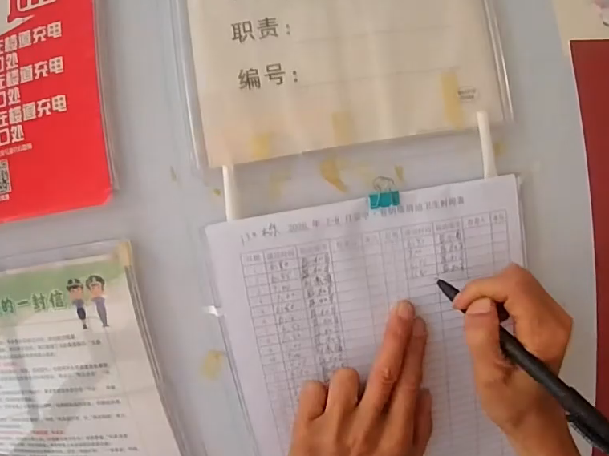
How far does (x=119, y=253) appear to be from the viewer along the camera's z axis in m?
0.31

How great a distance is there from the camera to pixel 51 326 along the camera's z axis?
31.9 centimetres

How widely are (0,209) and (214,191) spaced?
16.3cm

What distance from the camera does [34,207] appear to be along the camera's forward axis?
1.007ft

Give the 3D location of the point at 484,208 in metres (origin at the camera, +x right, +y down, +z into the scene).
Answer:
(0.123, -0.013, 0.321)

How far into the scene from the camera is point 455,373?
1.106 ft

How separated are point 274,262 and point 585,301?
0.24 meters

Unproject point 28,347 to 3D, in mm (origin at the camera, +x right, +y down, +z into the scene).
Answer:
(-209, 91, 320)

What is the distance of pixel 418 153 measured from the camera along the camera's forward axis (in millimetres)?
321

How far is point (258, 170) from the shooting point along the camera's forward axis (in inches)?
12.50

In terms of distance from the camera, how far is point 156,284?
329 millimetres

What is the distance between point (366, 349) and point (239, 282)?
0.324 ft

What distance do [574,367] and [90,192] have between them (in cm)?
39.0

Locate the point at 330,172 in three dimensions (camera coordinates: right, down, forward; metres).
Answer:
(0.017, -0.036, 0.321)

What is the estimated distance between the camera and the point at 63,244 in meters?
0.31

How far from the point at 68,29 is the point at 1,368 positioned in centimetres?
25.6

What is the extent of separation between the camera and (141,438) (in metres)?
0.34
